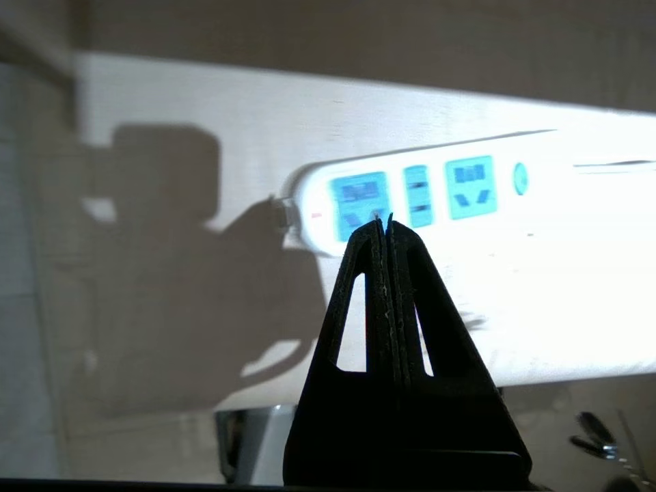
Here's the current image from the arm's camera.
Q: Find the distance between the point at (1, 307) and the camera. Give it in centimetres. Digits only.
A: 89.6
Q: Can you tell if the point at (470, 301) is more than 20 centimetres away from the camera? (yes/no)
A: Yes.
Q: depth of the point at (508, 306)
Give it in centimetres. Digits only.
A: 31.7
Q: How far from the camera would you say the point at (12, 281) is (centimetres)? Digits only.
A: 88.9
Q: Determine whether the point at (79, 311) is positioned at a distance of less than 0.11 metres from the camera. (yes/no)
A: No.
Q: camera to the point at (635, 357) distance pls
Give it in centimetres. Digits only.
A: 34.7
